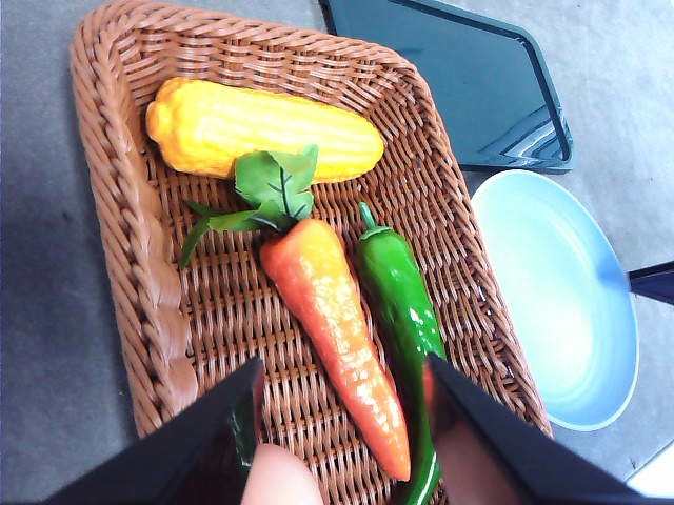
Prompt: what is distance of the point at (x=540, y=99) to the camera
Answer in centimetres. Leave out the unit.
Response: 48.8

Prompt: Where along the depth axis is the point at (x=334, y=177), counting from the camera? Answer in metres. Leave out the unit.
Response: 0.273

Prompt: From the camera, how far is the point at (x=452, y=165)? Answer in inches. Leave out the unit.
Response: 11.4

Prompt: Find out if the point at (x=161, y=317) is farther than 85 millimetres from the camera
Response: Yes

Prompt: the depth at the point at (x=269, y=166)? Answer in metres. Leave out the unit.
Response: 0.229

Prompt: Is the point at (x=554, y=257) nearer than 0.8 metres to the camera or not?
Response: Yes

